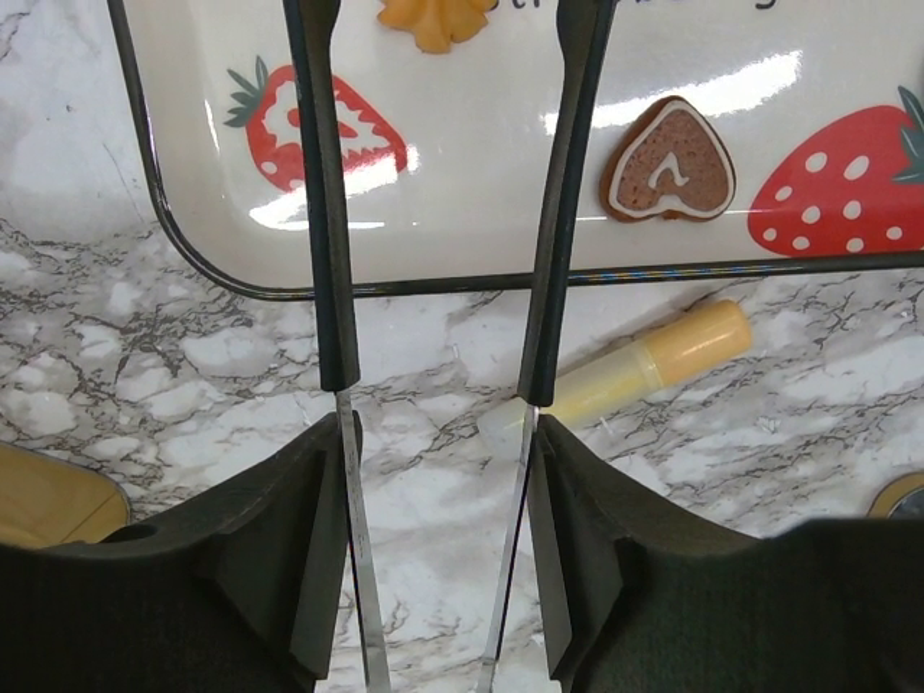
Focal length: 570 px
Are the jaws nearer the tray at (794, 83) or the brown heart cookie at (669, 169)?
the brown heart cookie
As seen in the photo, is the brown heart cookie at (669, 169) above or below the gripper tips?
above
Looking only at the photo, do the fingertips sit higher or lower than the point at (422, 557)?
higher
